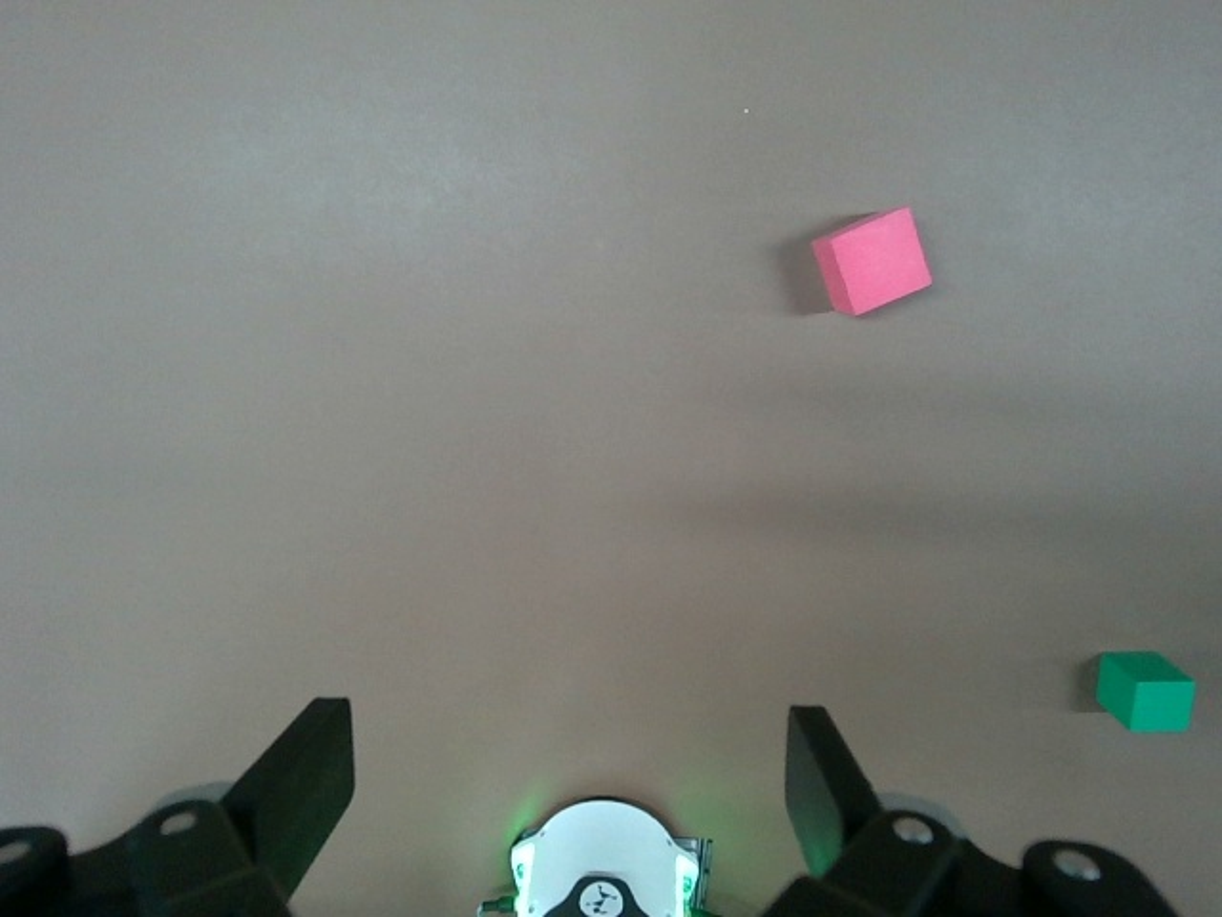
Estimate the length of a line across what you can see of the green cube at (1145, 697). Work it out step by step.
Actual span ≈ 7.0 cm
Edges: (1145, 652), (1145, 730)
Span in the image = 730 - 652 = 78 px
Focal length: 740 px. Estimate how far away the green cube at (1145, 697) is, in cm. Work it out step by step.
Depth = focal length × actual span / span in the image = 740 × 7.0 / 78 = 66.4 cm
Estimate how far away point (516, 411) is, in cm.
63.4
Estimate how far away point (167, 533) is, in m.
0.674
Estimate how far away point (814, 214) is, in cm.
58.4
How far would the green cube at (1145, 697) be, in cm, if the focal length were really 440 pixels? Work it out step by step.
Depth = focal length × actual span / span in the image = 440 × 7.0 / 78 = 39.5 cm
